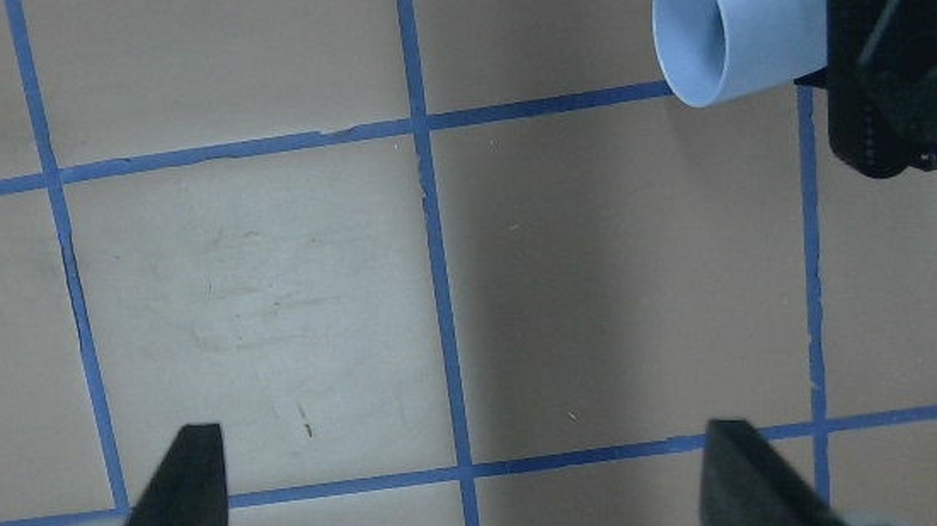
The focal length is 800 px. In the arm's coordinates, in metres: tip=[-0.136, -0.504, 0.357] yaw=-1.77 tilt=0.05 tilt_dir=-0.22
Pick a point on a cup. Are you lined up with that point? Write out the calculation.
Cup: at (733, 24)
Spot straight below the gripper: (436, 217)
Error right in the picture ≈ 0.148 m
Error up in the picture ≈ 0.107 m
Picture right, in the arm's axes = (cos(yaw), sin(yaw)) = (cos(-1.77), sin(-1.77)) = (-0.198, -0.980)
Picture up, in the arm's axes = (-sin(yaw), cos(yaw)) = (0.980, -0.198)
Move = error right × picture right + error up × picture up = 0.148 × (-0.198, -0.980) + 0.107 × (0.980, -0.198) = (0.076, -0.166) m
New position = tip + move = (-0.136, -0.504) + (0.076, -0.166) = (-0.060, -0.670) m
Length of the move = √(0.076² + (-0.166)²) = 0.183 m
Lined up (within 0.02 m)? 0.183 ≥ 0.02, so no
